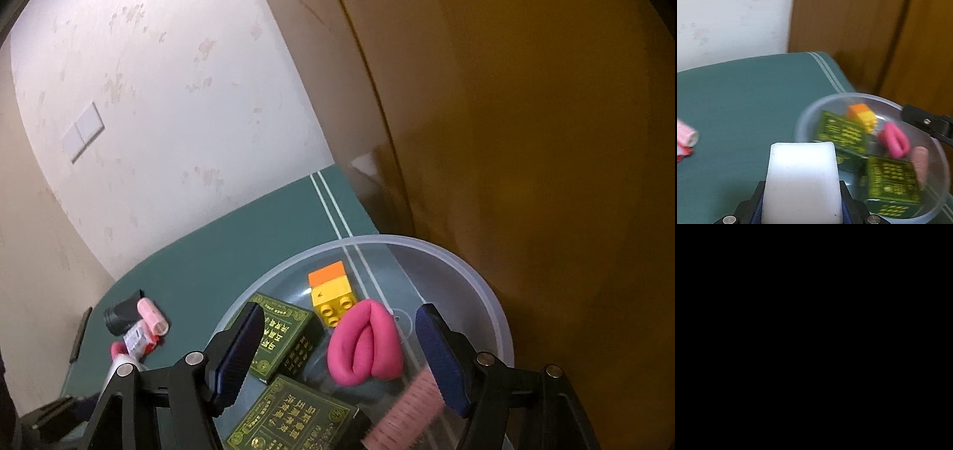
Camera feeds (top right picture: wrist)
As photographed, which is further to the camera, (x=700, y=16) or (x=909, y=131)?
(x=700, y=16)

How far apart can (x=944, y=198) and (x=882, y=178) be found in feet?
0.325

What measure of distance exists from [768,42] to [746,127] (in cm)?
43.9

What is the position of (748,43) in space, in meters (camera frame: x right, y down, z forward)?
(-0.216, -0.237, 0.550)

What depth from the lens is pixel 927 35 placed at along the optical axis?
230 millimetres

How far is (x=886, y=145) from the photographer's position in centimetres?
22.4

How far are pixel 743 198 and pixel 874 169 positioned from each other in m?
0.151

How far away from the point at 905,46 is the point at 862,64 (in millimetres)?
109

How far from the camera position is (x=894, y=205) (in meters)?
0.152

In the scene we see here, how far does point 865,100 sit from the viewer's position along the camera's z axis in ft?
1.011

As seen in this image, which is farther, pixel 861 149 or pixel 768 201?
pixel 861 149

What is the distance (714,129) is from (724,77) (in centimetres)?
10.8

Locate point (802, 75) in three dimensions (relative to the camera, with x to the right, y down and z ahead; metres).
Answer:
(-0.023, -0.071, 0.343)

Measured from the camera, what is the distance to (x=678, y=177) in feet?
0.560

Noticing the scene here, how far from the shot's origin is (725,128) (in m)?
0.237

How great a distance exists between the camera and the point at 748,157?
8.51 inches

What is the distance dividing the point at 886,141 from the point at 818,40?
34.3cm

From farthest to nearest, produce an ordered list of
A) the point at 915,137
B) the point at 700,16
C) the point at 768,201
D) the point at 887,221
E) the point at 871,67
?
the point at 700,16 → the point at 871,67 → the point at 915,137 → the point at 768,201 → the point at 887,221

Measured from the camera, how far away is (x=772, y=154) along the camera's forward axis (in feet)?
0.385

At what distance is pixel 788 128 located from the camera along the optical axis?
26.3 centimetres

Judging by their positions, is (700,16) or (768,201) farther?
(700,16)

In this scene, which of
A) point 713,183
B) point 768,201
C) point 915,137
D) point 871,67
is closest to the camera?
point 768,201

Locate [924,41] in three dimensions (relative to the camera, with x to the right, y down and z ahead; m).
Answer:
(0.175, -0.120, 0.238)
